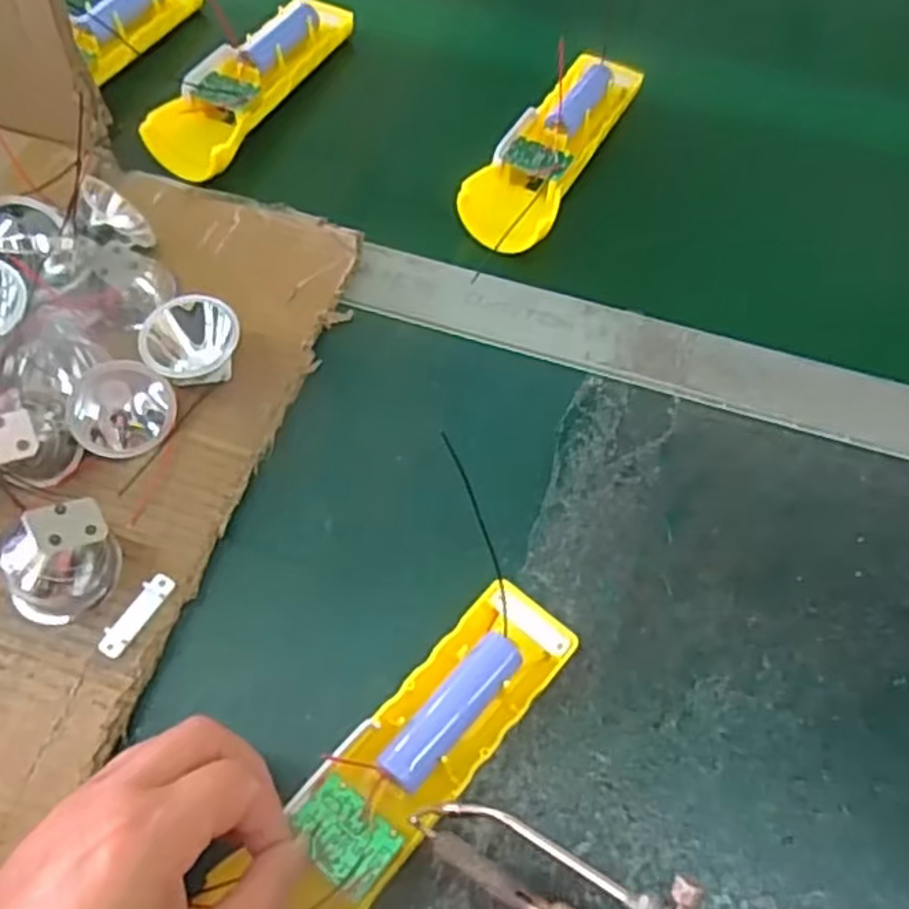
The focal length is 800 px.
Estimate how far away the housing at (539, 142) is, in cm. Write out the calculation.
Opposite edges: (628, 65), (476, 242)
Physical span ≈ 13.2 cm
Span in pixels = √((628 - 476)² + (242 - 65)²) = 233 px
Depth = focal length · physical span / span in pixels = 800 · 13.2 / 233 = 45.3 cm
